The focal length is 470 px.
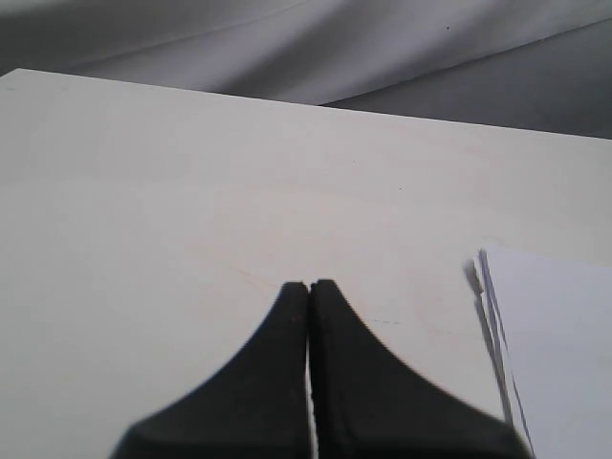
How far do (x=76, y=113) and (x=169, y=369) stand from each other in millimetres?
419

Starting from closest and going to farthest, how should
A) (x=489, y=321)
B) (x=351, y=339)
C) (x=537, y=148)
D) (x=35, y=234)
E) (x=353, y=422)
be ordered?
(x=353, y=422)
(x=351, y=339)
(x=489, y=321)
(x=35, y=234)
(x=537, y=148)

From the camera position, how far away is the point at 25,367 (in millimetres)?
306

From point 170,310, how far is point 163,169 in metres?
0.205

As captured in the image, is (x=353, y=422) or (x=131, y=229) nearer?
(x=353, y=422)

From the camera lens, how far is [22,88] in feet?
2.136

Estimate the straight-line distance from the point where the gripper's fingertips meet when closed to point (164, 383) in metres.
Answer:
0.221

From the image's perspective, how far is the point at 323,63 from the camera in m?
1.016

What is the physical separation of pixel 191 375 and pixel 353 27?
0.837m

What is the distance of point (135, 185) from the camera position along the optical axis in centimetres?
48.2

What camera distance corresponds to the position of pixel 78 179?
0.483 metres

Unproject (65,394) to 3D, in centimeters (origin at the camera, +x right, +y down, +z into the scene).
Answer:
(-14.7, 11.5, 29.3)

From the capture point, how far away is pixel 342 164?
0.554 meters

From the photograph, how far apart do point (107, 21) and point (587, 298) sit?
914 millimetres

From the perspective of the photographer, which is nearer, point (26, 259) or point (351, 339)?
point (351, 339)

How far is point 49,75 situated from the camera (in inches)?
27.52

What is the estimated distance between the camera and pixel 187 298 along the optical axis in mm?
364

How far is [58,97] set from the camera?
0.639 m

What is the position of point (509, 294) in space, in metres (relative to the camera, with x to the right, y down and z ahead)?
(0.169, 0.071, 0.392)

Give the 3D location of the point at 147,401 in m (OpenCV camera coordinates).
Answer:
(-0.097, 0.119, 0.294)

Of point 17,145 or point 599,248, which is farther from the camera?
point 17,145

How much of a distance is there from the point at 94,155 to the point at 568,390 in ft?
1.616

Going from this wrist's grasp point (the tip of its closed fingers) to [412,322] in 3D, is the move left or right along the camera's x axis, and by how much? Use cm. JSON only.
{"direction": "right", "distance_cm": 8.1}

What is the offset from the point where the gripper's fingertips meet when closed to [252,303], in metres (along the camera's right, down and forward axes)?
(-0.042, 0.042, 0.246)

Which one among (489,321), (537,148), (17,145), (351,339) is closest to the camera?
(351,339)

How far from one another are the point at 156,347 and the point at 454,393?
0.204m

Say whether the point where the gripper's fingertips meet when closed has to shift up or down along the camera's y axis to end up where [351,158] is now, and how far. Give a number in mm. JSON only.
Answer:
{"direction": "up", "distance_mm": 92}
